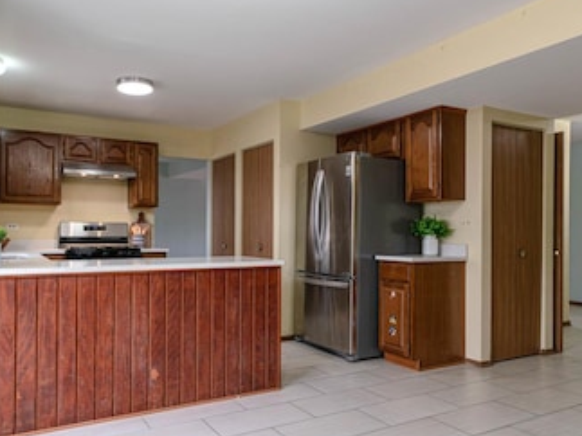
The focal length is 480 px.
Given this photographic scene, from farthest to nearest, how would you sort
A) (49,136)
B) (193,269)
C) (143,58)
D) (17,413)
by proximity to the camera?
(49,136) > (143,58) > (193,269) > (17,413)

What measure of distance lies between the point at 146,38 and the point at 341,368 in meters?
2.99

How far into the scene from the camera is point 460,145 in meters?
4.39

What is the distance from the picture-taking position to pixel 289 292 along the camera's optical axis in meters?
5.09

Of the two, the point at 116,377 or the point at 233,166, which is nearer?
the point at 116,377

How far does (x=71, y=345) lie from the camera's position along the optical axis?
8.62 ft

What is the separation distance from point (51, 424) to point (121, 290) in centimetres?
84

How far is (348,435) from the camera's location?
262 centimetres

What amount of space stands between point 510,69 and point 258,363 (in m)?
2.58

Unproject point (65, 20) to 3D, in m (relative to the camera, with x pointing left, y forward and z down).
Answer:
(1.49, 3.14, -1.29)

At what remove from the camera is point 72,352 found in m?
2.63

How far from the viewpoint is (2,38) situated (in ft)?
11.1

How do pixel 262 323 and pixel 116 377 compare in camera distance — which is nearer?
pixel 116 377

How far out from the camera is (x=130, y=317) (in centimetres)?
282

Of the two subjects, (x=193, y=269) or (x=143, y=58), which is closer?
(x=193, y=269)

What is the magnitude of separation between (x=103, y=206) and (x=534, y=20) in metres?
4.85

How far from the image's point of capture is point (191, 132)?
644cm

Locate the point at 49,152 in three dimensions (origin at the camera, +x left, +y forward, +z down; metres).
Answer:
(2.71, 5.20, -0.72)

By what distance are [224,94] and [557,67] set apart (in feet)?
9.32

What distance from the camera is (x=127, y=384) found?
2798 millimetres

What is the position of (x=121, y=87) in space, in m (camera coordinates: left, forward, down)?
(1.53, 4.25, -1.15)

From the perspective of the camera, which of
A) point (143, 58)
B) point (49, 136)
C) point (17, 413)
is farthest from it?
point (49, 136)

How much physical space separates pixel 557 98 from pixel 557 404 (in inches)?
92.2
